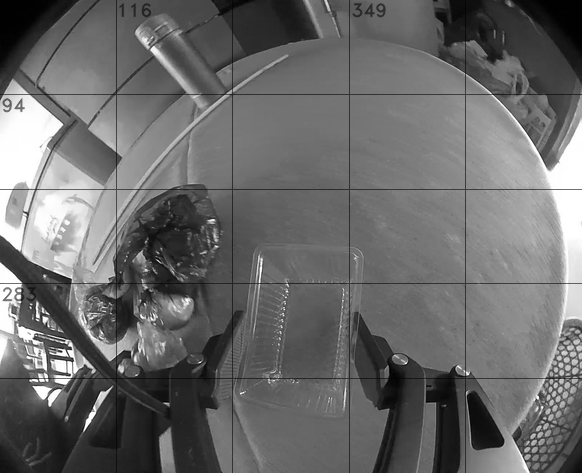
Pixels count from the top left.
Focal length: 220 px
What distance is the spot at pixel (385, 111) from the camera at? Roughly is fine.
18 cm
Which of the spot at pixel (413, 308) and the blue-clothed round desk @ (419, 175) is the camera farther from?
The blue-clothed round desk @ (419, 175)
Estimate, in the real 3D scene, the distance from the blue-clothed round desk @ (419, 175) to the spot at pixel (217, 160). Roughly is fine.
21 cm
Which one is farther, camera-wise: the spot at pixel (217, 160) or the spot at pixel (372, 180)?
The spot at pixel (217, 160)
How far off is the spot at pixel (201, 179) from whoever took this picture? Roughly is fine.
23 cm
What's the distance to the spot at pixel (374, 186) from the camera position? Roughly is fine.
16 cm
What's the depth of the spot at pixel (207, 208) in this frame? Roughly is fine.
16 cm
